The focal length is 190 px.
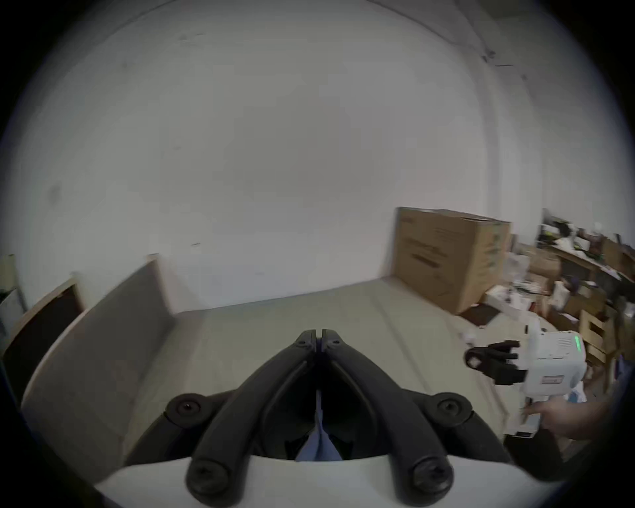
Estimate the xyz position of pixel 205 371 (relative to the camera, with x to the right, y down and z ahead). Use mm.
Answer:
(-435, 451, 554)

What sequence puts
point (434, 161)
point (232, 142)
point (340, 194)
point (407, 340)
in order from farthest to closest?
point (434, 161)
point (340, 194)
point (232, 142)
point (407, 340)

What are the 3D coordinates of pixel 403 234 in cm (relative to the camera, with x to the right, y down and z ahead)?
(56.9, -13.7, 115.6)

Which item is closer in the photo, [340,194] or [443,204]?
[340,194]

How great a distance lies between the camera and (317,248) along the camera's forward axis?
1085 millimetres

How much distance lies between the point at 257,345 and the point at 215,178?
0.82 m

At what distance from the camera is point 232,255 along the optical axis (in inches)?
37.23

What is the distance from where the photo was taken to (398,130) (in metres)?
1.01

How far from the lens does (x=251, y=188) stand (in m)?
0.88

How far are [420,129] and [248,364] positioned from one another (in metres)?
1.75

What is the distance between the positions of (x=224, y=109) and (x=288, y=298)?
1.14m

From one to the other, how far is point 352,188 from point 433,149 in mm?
823

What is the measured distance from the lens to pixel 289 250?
3.403 ft

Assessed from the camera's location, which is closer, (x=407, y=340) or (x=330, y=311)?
(x=407, y=340)

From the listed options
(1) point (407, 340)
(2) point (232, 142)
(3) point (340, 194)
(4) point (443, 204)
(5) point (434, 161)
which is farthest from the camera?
(4) point (443, 204)

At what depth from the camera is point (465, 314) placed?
2.598 ft

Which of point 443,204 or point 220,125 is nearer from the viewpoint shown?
point 220,125

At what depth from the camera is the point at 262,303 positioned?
105.5cm

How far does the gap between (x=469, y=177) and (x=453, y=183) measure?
32.3 cm

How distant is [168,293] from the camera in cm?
87.1

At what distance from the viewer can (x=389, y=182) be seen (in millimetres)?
1102

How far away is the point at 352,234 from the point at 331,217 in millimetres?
177

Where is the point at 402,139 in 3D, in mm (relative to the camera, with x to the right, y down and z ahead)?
(575, -782, 1038)
